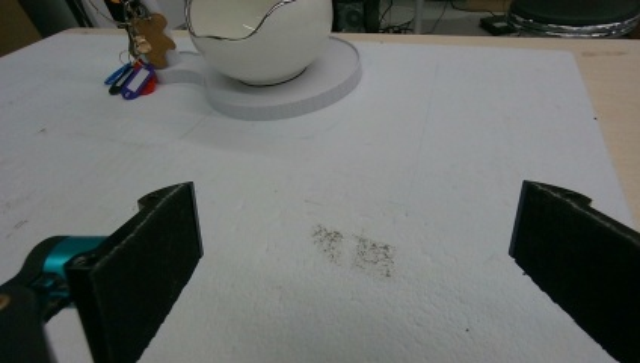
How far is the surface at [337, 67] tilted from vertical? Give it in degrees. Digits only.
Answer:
87
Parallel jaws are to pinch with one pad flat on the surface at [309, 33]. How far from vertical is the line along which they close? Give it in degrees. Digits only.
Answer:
79
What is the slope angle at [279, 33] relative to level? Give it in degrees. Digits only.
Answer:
85
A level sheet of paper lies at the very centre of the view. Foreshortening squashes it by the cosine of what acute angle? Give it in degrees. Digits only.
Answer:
47
